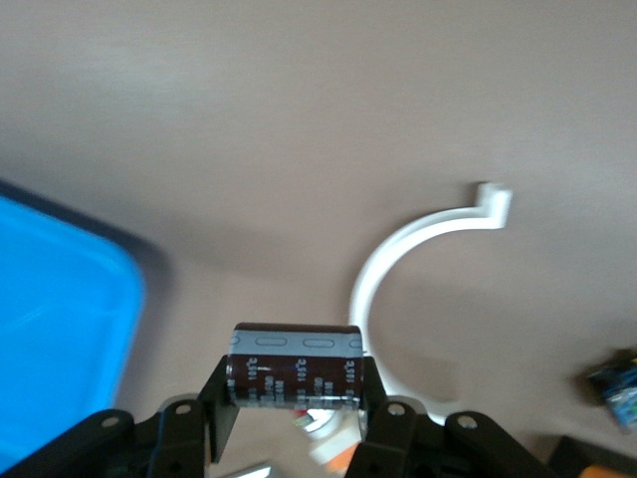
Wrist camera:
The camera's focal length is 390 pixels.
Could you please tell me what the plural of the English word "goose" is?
It is "geese".
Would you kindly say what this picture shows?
It shows a black gripper holding a cylindrical capacitor over a pale surface, with a blue tray-like object and a curved white piece nearby.
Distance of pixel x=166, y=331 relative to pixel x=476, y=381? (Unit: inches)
about 9.6 in
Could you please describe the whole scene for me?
A black gripper is holding a dark cylindrical capacitor with a grey stripe above a plain beige-grey surface. A bright blue tray-like object is at the left, and a curved white piece lies behind the gripper. A few other small items are partly visible near the bottom and right edges.
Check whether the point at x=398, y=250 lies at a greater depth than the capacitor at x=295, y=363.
yep
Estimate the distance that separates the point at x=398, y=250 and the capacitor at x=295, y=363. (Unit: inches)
about 5.4 in
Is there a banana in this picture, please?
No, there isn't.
